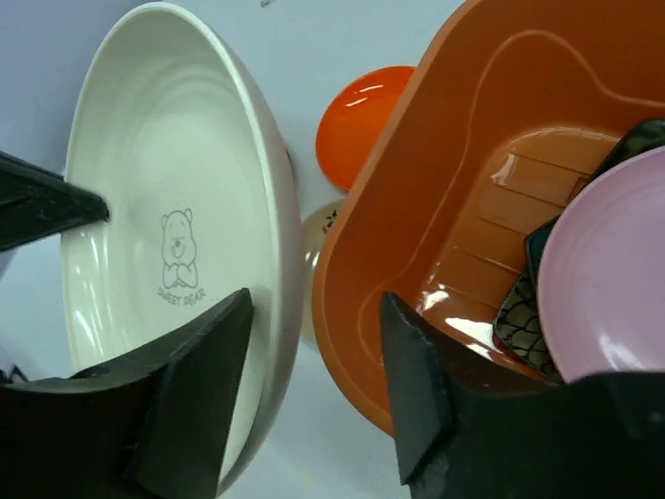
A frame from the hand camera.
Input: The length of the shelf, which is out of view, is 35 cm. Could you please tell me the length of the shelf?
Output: 35 cm
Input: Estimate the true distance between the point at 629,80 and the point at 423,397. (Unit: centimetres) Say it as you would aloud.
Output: Twenty-nine centimetres.
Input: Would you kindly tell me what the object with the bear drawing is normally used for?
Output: Serving food
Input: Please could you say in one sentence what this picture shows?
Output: The picture shows dark gripper fingers around a white plate, next to an orange-brown plastic bin with other dishes in and around it.
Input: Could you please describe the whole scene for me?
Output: A white plate with a small bear drawing is tilted upright near dark gripper fingers, above a pale surface. To the right is a large orange-brown plastic bin holding a pink dish and a dark patterned item. A small bright orange dish and a partly hidden cream-coloured item lie on the surface beside the bin.
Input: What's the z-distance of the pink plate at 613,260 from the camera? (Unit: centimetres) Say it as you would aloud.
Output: Twenty-four centimetres.
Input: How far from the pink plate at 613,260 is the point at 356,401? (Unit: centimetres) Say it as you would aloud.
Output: Eighteen centimetres.
